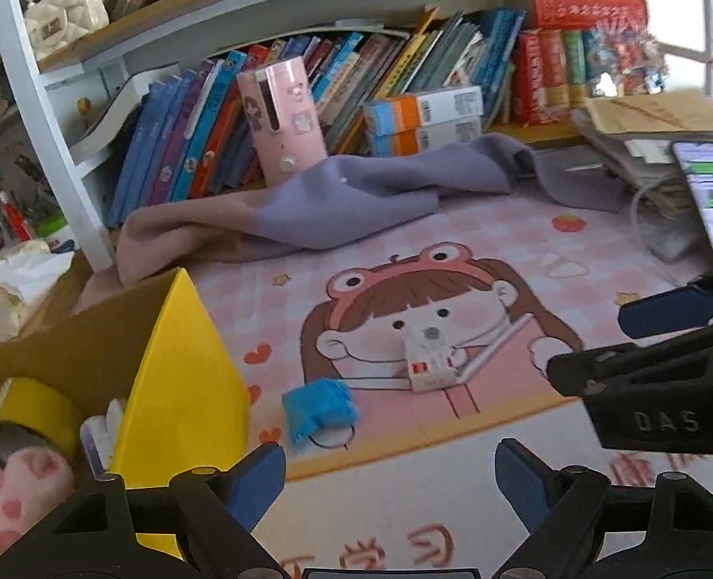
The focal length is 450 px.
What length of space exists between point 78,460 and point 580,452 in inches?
13.80

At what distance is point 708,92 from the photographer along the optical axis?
0.470m

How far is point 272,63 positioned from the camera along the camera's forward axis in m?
0.463

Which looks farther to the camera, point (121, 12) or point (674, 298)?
point (121, 12)

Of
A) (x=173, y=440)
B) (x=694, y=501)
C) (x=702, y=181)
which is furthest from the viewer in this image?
(x=702, y=181)

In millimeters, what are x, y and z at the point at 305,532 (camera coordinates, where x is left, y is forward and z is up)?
(31, 222, -134)

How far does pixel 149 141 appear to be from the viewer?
1.845ft

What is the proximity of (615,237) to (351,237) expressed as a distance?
27.1 centimetres

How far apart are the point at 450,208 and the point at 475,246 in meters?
0.090

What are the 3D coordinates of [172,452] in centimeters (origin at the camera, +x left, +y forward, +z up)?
(8.5, 18.2, -7.1)

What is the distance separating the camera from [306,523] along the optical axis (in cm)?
22.6

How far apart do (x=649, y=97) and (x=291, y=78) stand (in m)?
0.434

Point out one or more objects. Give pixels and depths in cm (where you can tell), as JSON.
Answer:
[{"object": "pink cylinder", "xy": [284, 112], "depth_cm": 48.2}, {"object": "purple cloth", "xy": [368, 202], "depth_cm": 46.5}, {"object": "pink paw plush", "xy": [8, 496]}, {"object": "small white packet", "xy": [431, 361], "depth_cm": 28.7}, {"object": "yellow tape roll", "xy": [35, 412], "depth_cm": 26.1}, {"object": "yellow cardboard box", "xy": [176, 382], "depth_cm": 21.0}]

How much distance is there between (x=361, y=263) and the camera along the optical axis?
43.9cm

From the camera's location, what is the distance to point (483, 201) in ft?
1.628

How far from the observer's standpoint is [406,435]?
263mm

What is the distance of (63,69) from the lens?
0.469 m

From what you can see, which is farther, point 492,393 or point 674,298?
point 492,393
